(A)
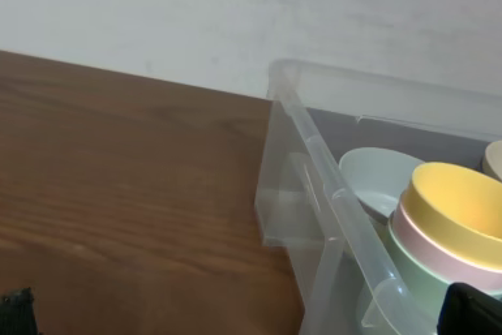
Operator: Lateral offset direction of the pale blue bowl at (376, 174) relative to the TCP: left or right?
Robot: right
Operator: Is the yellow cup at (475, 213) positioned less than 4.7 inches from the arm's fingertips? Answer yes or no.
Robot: no
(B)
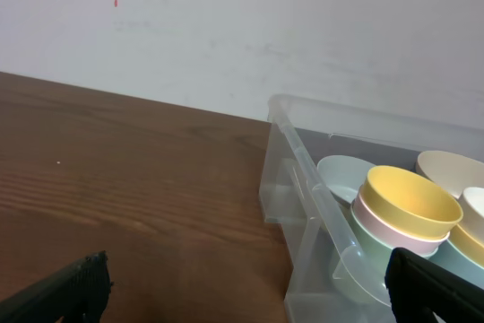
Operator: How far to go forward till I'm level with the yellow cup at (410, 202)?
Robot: 5.3 inches
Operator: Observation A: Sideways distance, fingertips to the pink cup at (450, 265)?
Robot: right: 4.6 inches
